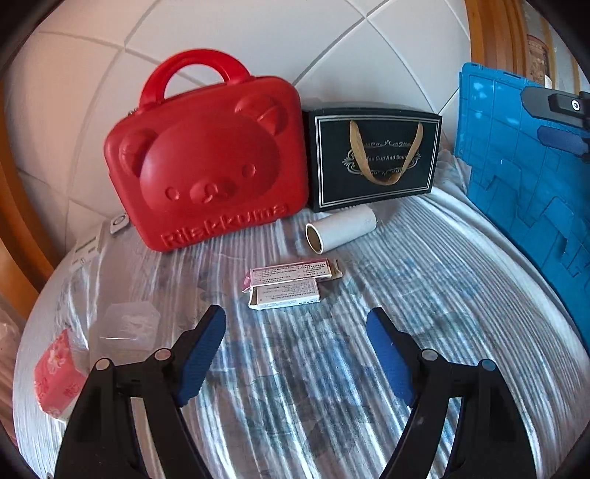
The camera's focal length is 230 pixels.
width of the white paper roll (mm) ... 44
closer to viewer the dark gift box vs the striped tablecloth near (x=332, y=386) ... striped tablecloth
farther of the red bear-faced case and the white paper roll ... white paper roll
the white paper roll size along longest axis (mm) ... 107
